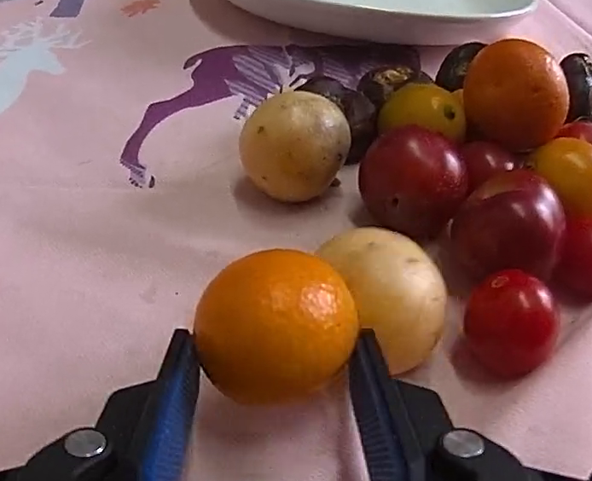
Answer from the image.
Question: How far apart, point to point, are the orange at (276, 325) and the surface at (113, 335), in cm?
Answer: approximately 7.4 cm

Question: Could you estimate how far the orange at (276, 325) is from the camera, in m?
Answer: approximately 0.100 m

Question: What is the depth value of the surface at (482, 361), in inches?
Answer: approximately 5.6 in

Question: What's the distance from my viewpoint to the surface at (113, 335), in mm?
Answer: approximately 152 mm

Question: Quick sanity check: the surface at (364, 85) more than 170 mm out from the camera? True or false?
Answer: true

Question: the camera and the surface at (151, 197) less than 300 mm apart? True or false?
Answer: true

